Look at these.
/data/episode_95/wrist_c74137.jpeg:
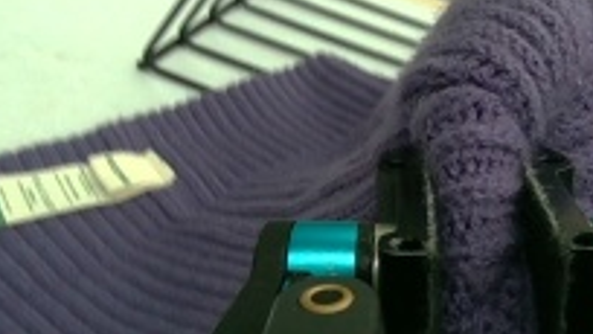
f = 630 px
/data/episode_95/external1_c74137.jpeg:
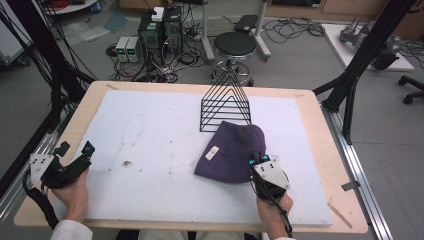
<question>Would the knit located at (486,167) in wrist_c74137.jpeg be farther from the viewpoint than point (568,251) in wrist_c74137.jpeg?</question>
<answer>yes</answer>
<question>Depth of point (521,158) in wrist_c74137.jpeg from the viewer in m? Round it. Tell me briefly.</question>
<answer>The scene depth at point (521,158) in wrist_c74137.jpeg is 0.10 m.</answer>
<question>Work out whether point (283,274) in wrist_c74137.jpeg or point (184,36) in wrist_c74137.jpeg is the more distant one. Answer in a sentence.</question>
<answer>For point (283,274) in wrist_c74137.jpeg versus point (184,36) in wrist_c74137.jpeg, the deeper object is point (184,36) in wrist_c74137.jpeg.</answer>
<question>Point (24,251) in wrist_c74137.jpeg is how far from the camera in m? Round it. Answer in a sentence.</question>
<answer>The picture puts point (24,251) in wrist_c74137.jpeg at a depth of 0.21 m.</answer>
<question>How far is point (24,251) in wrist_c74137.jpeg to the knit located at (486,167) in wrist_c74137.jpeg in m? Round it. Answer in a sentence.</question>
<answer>The estimated distance from the knit located at (486,167) in wrist_c74137.jpeg to point (24,251) in wrist_c74137.jpeg is 0.16 m.</answer>
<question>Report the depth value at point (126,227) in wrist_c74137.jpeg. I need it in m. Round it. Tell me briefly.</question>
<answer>Point (126,227) in wrist_c74137.jpeg is at a depth of 0.22 m.</answer>
